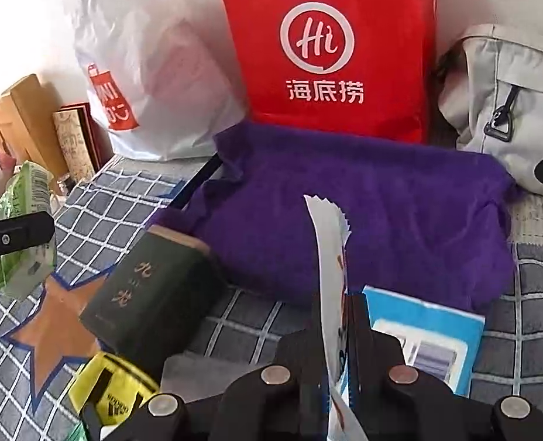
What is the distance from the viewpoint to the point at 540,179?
30.7cm

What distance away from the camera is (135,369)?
0.275 m

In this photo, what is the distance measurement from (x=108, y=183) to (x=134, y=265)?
27.3cm

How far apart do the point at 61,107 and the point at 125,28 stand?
65.5 cm

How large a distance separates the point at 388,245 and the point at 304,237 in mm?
84

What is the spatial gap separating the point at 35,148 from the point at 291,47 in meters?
0.831

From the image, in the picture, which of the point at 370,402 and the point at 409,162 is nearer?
the point at 370,402

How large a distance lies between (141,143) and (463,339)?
1.521ft

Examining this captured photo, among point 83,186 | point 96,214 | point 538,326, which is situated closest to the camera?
point 538,326

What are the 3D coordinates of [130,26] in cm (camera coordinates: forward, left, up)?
(35.8, 17.7, 22.3)

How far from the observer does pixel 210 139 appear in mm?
484

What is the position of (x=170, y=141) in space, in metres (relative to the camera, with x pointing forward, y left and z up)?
(0.478, 0.142, 0.107)

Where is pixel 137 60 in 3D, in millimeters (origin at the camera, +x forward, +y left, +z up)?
(379, 167, 185)

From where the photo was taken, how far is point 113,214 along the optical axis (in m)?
0.473

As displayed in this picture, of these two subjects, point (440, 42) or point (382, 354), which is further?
point (440, 42)

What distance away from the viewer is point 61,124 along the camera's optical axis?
33.14 inches

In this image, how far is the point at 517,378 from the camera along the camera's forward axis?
0.687ft

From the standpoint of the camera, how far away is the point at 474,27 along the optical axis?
0.292m

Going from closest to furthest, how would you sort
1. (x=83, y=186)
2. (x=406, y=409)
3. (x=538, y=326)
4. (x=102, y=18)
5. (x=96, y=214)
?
(x=406, y=409), (x=538, y=326), (x=102, y=18), (x=96, y=214), (x=83, y=186)

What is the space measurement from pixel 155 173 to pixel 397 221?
0.349 meters

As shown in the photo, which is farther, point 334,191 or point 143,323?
point 334,191

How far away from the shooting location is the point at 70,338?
13.25 inches

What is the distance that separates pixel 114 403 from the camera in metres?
0.262
